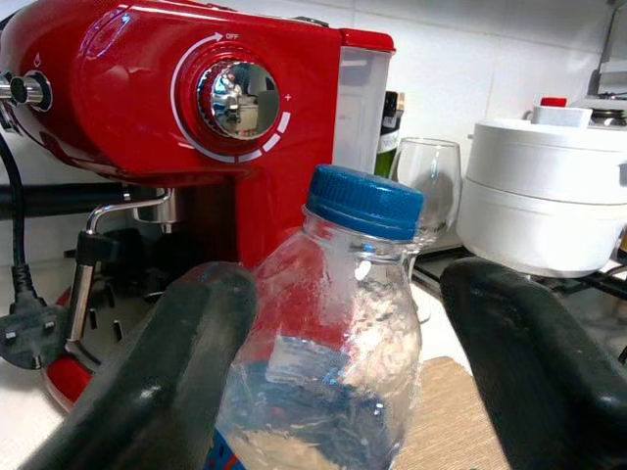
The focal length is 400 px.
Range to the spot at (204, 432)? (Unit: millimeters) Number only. 67
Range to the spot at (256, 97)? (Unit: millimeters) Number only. 223
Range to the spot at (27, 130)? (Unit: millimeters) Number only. 225
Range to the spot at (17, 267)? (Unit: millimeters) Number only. 247
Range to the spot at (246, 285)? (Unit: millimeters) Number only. 86
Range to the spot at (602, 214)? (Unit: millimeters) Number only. 411
